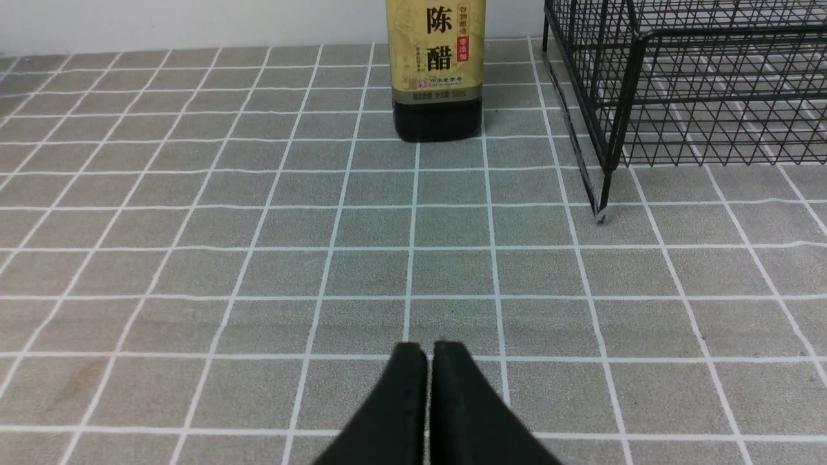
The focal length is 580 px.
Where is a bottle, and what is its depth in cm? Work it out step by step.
Location: (435, 26)
Edges: (391, 71), (482, 71)
Apparent size = 482 - 391 = 91 px
Physical size: about 6.0 cm
Depth = focal length * physical size / apparent size = 580 * 6.0 / 91 = 38.2 cm
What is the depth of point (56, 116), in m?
0.47
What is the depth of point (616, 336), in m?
0.29
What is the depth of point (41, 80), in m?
0.52
